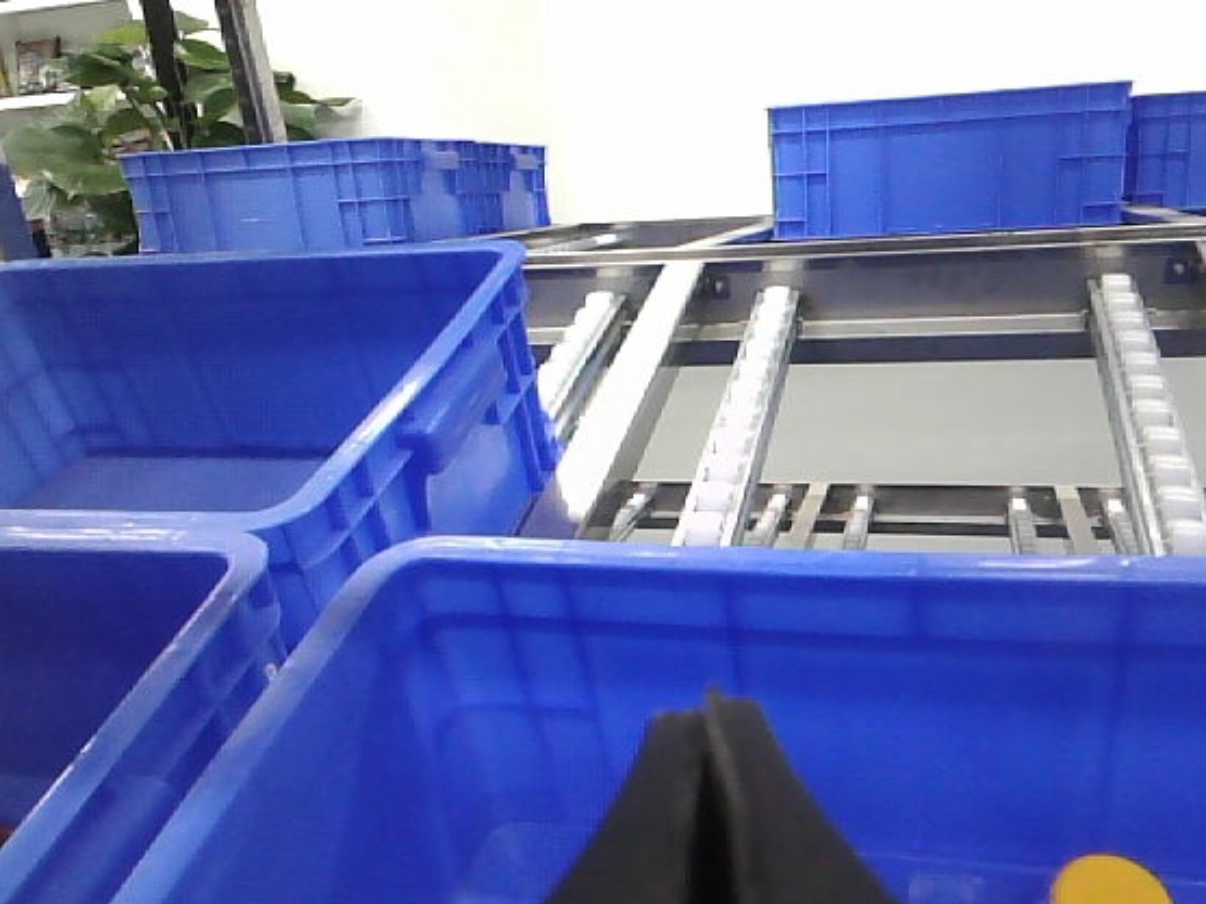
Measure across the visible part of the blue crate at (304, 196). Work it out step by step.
Physical size ≈ 71.4 cm
Edges: (136, 208), (543, 180)
Size in pixels = sqrt((543 - 136)^2 + (208 - 180)^2) = 408 px
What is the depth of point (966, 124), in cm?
133.9
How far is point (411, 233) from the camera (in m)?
1.547
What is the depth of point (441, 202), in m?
1.635
